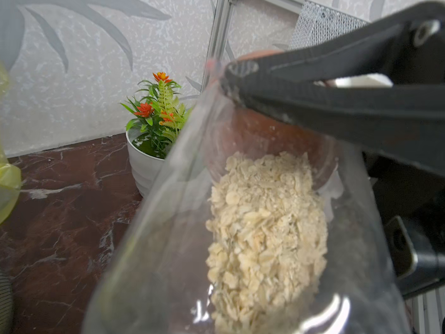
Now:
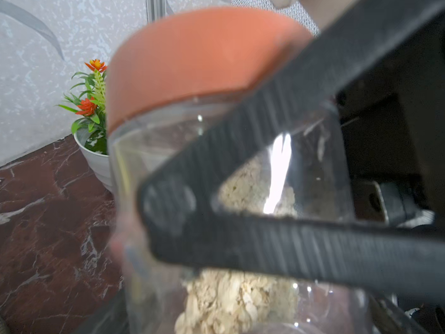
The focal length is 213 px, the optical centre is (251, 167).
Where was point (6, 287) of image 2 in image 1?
[25, 260]
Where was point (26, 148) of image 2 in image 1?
[78, 137]
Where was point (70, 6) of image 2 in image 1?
[150, 30]
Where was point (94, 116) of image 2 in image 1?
[149, 118]
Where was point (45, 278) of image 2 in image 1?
[61, 261]
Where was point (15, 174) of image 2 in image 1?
[64, 157]
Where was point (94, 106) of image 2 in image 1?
[151, 110]
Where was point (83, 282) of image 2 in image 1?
[94, 275]
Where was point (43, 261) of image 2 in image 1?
[63, 244]
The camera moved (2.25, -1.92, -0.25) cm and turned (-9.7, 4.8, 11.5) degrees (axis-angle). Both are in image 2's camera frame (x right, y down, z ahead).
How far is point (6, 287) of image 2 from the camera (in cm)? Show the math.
Match in image 1: (25, 260)
Lens distortion: small, but non-square pixels can throw off triangulation
Depth ≈ 27.0 cm
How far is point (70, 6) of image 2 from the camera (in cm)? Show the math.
Match in image 1: (150, 30)
Lens distortion: small, but non-square pixels can throw off triangulation
Depth ≈ 41.0 cm
